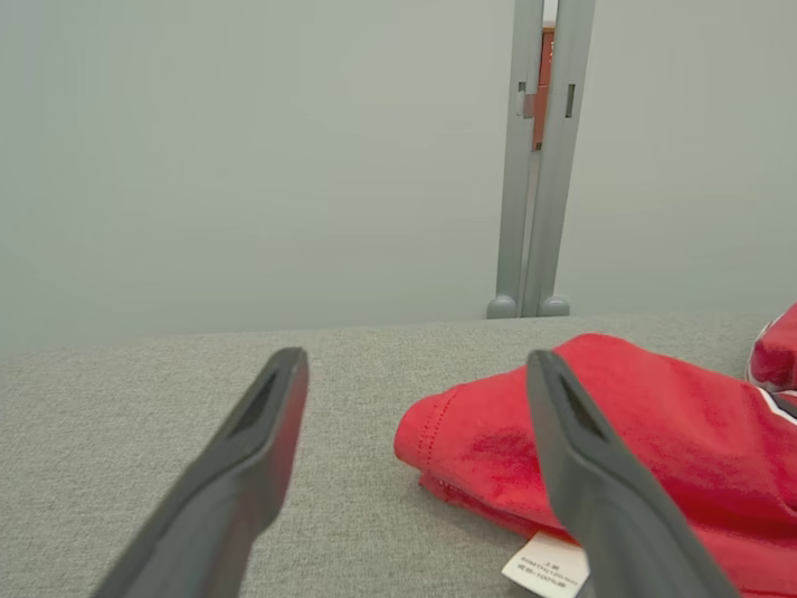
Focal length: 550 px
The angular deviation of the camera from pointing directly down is 64 deg.
